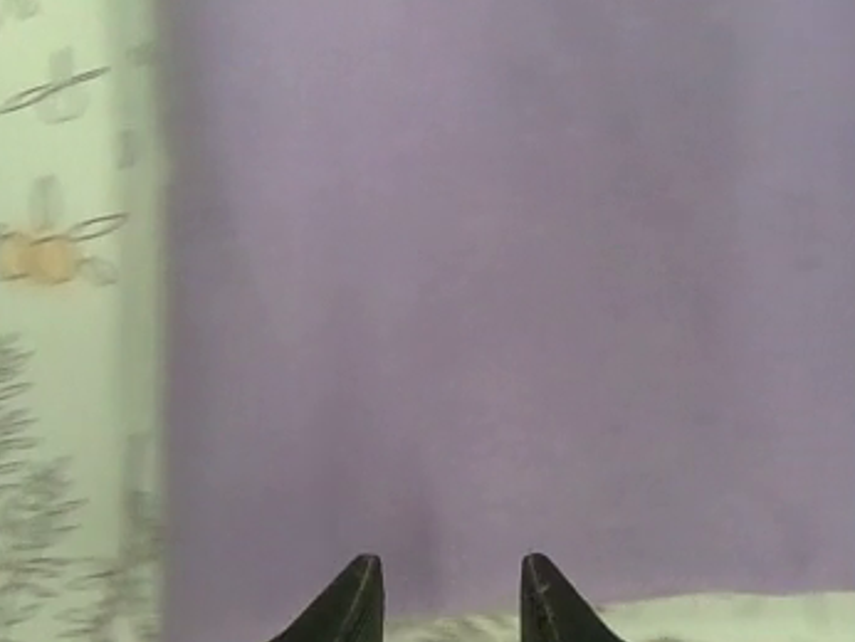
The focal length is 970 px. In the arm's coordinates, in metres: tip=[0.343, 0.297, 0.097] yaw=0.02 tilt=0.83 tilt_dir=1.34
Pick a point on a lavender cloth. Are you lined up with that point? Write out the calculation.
Lavender cloth: pixel (680, 220)
Where the gripper would land if it went straight down: (366, 512)
Gap right in the image ≈ 0.074 m
Gap up in the image ≈ 0.068 m
Image right, in the arm's axes = (cos(yaw), sin(yaw)) = (cos(0.02), sin(0.02)) = (1.000, 0.020)
Image up, in the arm's axes = (-sin(yaw), cos(yaw)) = (-0.020, 1.000)
Move = gap right · image right + gap up · image up = 0.074 · (1.000, 0.020) + 0.068 · (-0.020, 1.000) = (0.073, 0.069) m
Target = tip + move = (0.343, 0.297) + (0.073, 0.069) = (0.416, 0.366) m
Distance to move = √(0.073² + 0.069²) = 0.100 m
Lined up (within 0.02 m)? 0.100 ≥ 0.02, so no
